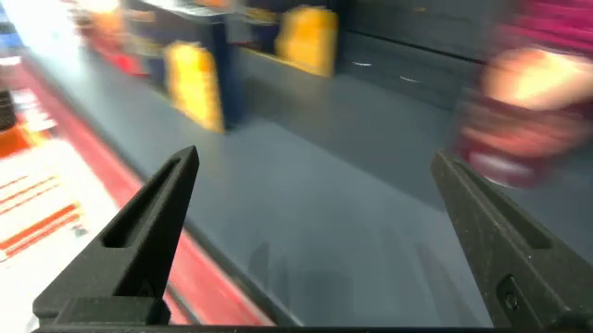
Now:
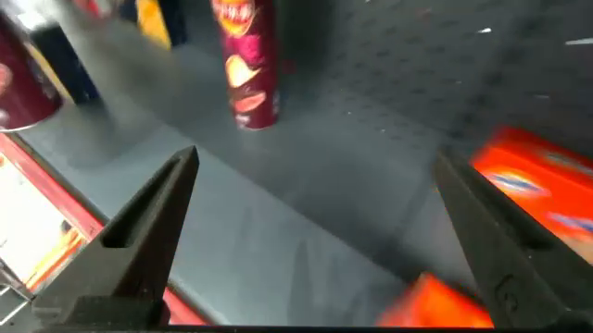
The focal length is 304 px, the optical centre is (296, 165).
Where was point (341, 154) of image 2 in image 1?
out of view
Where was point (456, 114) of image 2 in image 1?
out of view
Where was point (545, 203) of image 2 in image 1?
out of view
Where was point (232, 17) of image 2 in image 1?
out of view
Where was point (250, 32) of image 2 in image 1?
out of view
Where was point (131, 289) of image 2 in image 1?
on the gripper
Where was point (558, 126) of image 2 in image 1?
out of view
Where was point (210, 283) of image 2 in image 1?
out of view
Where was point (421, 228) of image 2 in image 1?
out of view
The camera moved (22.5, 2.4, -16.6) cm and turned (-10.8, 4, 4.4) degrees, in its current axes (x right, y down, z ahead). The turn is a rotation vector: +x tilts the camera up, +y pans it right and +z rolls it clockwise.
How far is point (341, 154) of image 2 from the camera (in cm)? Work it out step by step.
In image 1: out of view, so can't triangulate
Estimated depth ≈ 39.0 cm
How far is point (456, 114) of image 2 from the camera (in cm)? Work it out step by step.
In image 1: out of view, so can't triangulate
Estimated depth ≈ 30.6 cm
